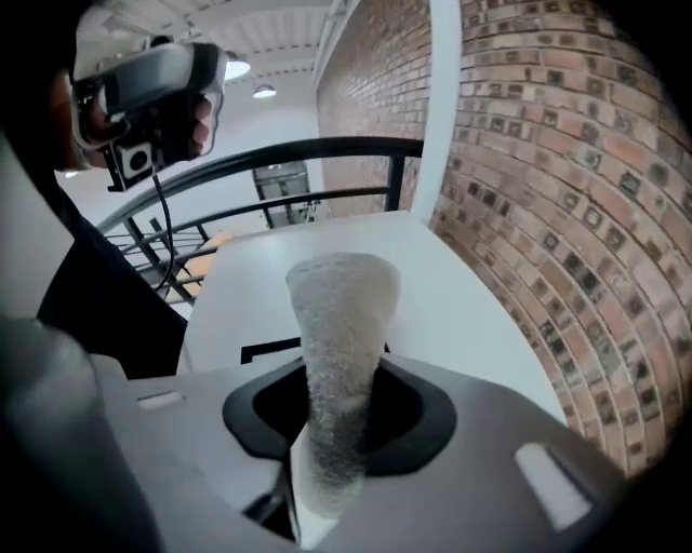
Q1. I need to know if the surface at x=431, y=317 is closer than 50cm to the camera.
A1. Yes

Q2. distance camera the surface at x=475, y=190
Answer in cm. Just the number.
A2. 49.7

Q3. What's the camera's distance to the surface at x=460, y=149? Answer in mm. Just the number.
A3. 495

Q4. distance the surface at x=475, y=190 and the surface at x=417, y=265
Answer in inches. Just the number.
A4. 19.0

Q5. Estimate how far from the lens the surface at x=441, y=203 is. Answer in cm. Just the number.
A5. 70.4

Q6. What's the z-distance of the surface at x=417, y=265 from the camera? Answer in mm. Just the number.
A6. 348

